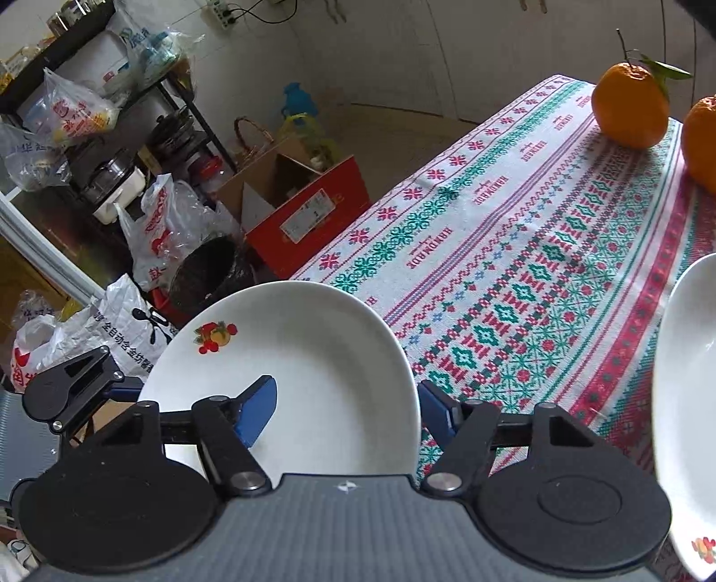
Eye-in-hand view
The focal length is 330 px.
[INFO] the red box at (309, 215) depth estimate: 73.5 cm
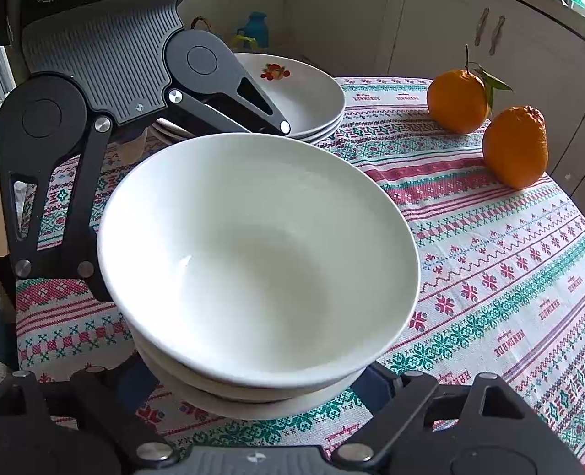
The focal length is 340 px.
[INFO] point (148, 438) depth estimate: 5.4 cm
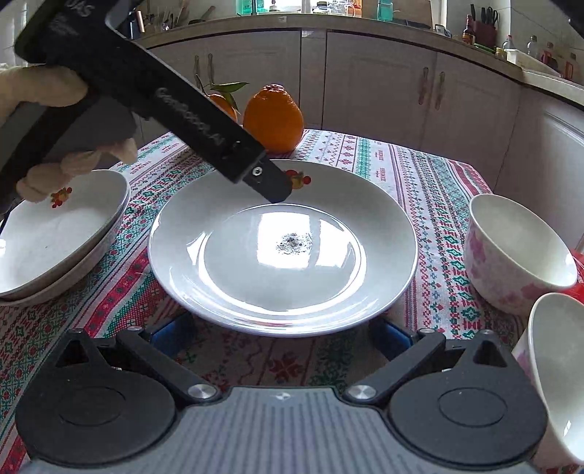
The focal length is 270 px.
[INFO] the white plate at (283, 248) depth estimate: 20.3 cm
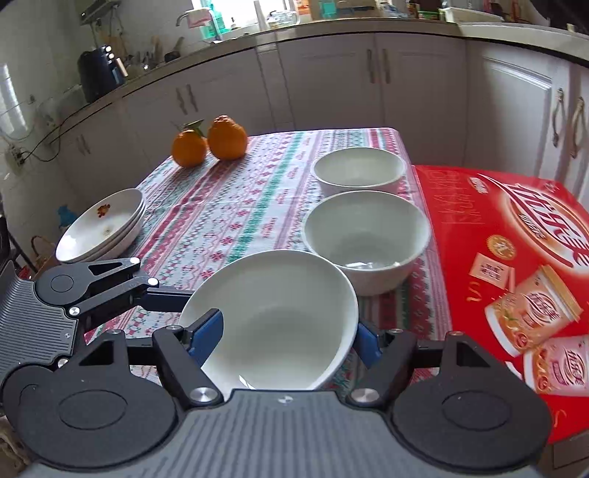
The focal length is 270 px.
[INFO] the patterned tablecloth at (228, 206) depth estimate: 39.1 cm
